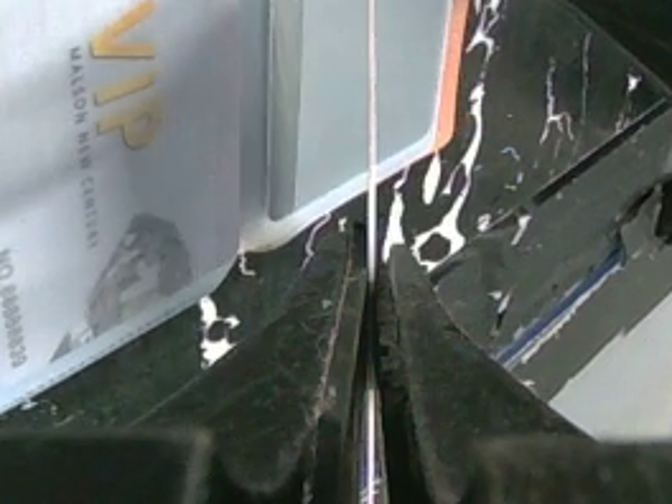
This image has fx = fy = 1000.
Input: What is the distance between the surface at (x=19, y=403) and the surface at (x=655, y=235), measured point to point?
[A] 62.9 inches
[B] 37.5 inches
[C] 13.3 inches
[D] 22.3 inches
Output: [C]
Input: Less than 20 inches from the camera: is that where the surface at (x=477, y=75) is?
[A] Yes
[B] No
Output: [A]
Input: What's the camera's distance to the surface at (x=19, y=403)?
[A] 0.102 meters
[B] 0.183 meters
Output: [B]
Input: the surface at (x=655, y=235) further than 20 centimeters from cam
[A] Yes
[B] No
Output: [A]
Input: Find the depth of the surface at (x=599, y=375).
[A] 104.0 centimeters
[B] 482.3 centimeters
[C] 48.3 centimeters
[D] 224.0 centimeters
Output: [C]
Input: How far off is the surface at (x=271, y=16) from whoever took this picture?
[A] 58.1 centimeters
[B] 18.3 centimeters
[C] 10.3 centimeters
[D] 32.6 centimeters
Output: [B]
